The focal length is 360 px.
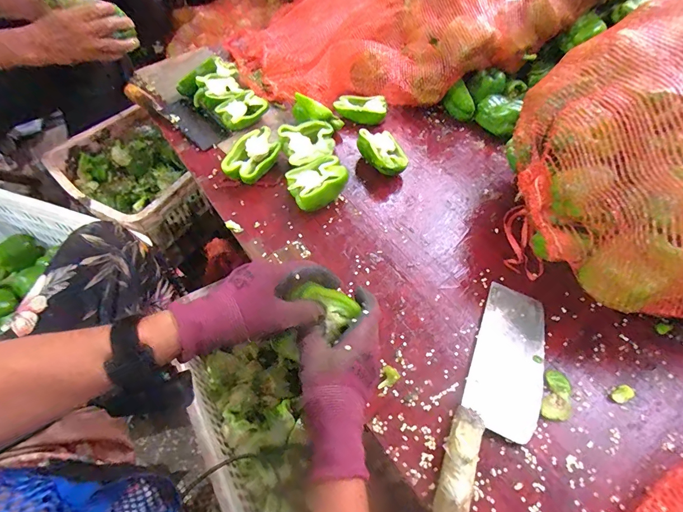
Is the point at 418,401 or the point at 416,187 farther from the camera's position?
the point at 416,187

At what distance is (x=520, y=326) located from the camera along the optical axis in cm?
51.0

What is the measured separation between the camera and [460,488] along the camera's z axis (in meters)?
0.379

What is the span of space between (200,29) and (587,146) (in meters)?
2.283

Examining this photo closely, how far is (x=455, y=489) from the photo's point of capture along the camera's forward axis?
1.236ft

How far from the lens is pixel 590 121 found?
1.395 ft

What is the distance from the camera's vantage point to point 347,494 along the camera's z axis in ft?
0.929

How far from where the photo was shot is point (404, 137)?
754 millimetres

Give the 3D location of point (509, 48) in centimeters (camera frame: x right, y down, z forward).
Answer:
(33.7, -41.7, 73.1)

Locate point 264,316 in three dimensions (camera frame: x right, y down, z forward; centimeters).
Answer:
(-6.9, 5.4, 32.6)

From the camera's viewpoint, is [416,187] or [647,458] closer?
[647,458]

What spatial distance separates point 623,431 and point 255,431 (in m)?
0.497

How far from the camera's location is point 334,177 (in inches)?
23.56

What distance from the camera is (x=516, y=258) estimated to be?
1.871 feet

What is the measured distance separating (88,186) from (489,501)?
3.745ft

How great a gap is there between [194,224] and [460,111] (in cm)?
69.4

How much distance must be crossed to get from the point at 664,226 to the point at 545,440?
27.4 cm

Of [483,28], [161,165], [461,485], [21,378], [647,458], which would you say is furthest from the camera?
[161,165]

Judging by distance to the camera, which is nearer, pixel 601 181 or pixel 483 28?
pixel 601 181

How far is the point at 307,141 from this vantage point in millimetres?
666

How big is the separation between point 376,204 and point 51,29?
81.5 cm

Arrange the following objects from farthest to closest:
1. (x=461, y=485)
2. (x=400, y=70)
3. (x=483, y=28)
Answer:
(x=400, y=70) > (x=483, y=28) > (x=461, y=485)

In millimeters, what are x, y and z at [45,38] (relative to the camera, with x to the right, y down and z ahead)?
(-641, -472, 781)
